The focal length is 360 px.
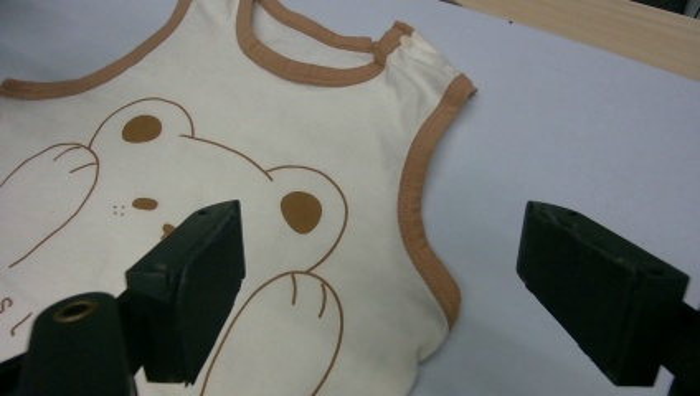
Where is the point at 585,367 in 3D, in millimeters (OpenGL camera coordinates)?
(100, -71, -150)

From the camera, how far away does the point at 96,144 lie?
205 millimetres

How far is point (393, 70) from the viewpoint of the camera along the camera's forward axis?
22.0 cm

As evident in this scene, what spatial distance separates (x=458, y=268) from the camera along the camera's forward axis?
169 mm

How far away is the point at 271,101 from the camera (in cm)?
21.5

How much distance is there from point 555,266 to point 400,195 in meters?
0.10

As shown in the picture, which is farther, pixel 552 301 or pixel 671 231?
pixel 671 231

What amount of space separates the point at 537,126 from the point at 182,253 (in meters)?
0.20

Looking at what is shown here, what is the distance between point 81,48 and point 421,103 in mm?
229

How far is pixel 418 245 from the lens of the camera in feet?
0.57

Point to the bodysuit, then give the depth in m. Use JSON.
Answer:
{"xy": [248, 116], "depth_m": 0.210}

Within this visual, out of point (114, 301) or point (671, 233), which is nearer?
point (114, 301)

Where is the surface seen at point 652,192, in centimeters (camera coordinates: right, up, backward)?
(15.7, 0.3, -18.3)

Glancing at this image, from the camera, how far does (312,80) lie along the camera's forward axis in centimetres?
21.8

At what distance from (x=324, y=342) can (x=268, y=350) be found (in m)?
0.03

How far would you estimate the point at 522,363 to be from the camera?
0.495 feet

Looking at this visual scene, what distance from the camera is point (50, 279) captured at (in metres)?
0.17

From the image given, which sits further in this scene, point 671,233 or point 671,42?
point 671,42
